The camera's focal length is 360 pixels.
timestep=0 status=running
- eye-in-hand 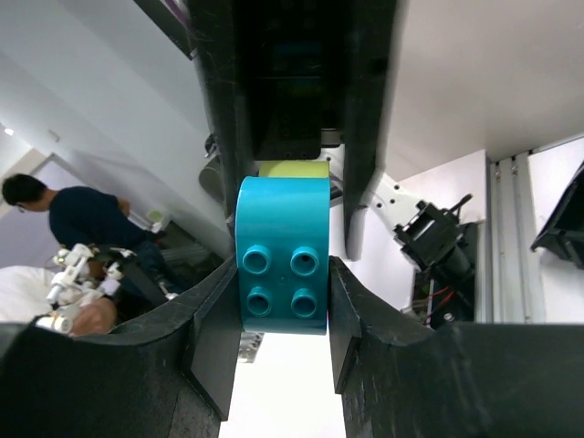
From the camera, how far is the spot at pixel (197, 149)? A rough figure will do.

284 centimeters

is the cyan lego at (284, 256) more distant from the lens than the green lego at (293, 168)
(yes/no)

no

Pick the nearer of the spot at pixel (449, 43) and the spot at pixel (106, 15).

the spot at pixel (449, 43)

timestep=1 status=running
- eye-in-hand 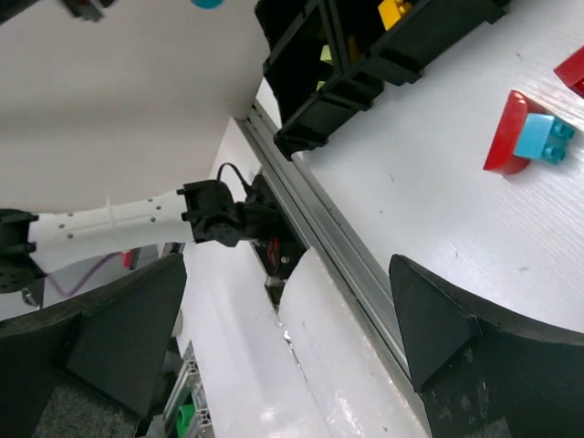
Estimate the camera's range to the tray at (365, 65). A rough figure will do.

35 centimeters

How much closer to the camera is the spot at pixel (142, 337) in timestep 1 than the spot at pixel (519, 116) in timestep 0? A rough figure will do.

55 centimeters

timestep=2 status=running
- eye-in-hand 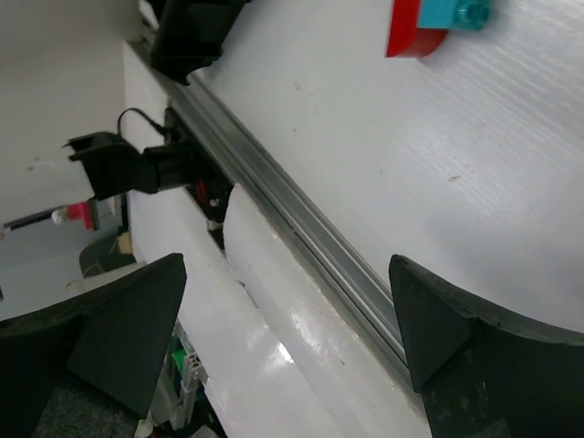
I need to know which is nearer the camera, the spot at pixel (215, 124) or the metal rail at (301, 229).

the metal rail at (301, 229)

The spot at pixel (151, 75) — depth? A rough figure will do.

57 centimeters

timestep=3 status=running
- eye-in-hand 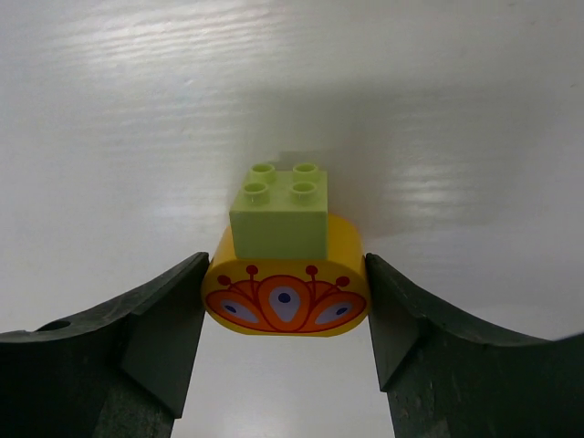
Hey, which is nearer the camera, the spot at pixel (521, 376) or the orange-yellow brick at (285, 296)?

the spot at pixel (521, 376)

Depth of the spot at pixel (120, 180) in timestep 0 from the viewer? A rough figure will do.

282 centimeters

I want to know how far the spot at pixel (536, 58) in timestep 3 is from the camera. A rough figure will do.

12 centimeters

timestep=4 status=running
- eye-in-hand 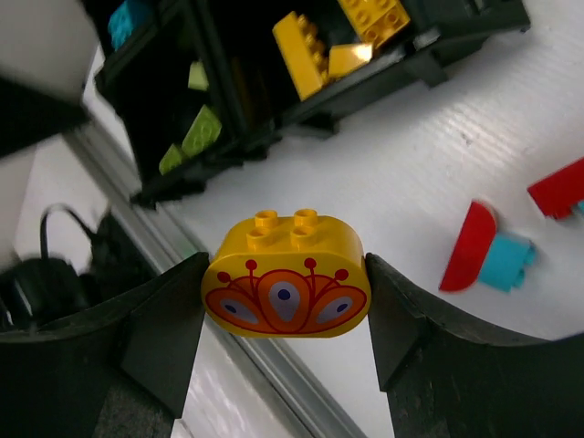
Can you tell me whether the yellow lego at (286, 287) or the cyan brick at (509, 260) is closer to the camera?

the yellow lego

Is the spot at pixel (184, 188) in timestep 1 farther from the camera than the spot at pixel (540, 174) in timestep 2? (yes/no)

yes

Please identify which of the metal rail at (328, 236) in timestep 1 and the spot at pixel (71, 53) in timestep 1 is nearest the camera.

the metal rail at (328, 236) in timestep 1

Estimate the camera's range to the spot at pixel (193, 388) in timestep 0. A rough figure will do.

8 centimeters

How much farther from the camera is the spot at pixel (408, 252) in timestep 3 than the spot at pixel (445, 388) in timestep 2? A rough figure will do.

7 centimeters

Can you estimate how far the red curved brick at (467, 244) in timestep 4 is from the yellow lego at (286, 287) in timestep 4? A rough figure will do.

15 centimeters

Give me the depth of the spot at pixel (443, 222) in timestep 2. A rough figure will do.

24 centimeters

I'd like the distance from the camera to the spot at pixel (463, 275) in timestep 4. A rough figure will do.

22 centimeters

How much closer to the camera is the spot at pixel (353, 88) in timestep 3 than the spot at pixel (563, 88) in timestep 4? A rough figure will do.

8 centimeters

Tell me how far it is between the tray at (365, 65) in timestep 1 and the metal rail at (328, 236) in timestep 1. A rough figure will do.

24 centimeters

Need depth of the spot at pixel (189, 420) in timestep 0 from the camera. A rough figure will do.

8 centimeters

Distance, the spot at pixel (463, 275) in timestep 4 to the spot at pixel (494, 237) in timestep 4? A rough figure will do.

3 centimeters

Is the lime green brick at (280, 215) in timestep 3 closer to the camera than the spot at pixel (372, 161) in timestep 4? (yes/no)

yes

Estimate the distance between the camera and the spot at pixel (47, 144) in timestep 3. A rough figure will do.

15 centimeters

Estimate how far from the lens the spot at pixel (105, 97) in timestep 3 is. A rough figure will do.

14 centimeters

